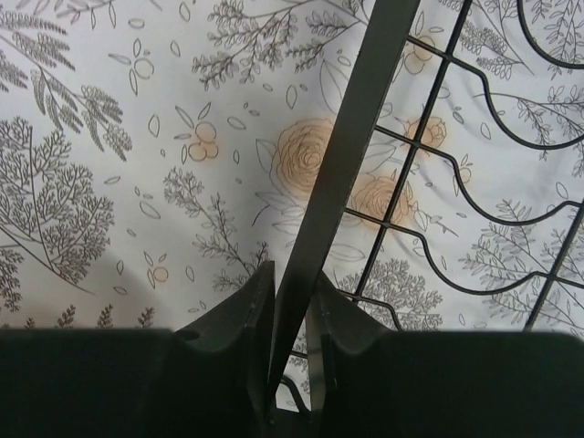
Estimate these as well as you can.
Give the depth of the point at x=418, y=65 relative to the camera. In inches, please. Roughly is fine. In this image, the depth of the point at x=418, y=65 is roughly 6 in.
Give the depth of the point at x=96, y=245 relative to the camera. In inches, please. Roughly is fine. In this image, the depth of the point at x=96, y=245 is roughly 7 in.
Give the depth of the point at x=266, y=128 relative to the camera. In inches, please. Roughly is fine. In this image, the depth of the point at x=266, y=128 is roughly 6 in.
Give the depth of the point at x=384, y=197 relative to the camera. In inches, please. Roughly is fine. In this image, the depth of the point at x=384, y=197 is roughly 7 in.
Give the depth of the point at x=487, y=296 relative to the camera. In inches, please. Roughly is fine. In this image, the depth of the point at x=487, y=296 is roughly 8 in.
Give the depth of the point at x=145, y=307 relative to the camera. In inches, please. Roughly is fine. In this image, the depth of the point at x=145, y=307 is roughly 7 in.
